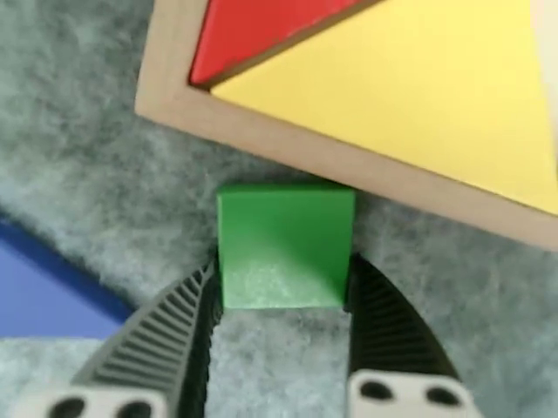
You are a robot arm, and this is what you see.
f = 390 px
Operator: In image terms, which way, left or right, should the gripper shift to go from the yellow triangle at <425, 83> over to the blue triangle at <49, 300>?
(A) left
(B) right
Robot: A
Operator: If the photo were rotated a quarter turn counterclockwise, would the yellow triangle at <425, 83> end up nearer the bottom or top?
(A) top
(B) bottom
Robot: A
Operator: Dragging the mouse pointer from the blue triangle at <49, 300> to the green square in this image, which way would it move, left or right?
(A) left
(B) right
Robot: B
